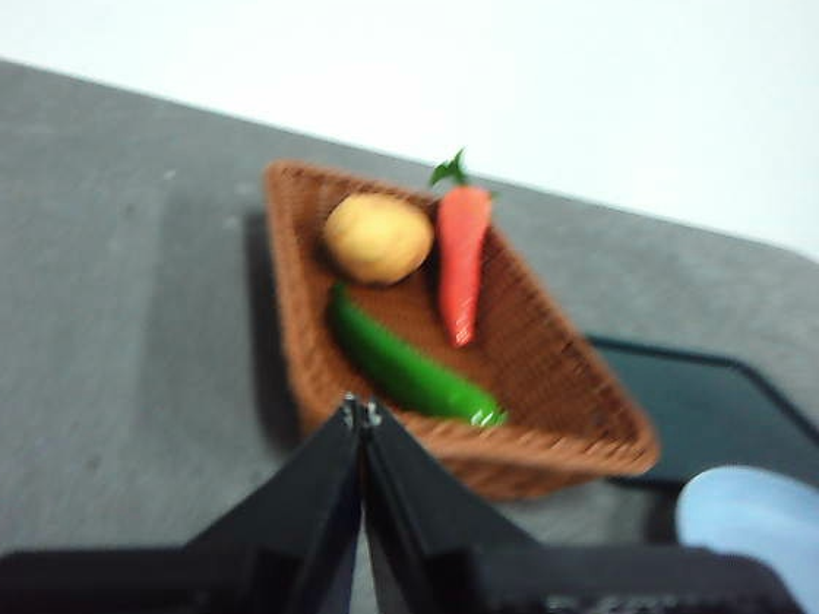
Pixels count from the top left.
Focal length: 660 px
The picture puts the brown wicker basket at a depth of thirty-nine centimetres.
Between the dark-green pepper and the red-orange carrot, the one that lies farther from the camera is the red-orange carrot.
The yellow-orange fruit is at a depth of forty-five centimetres.
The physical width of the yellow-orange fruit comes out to seven centimetres.
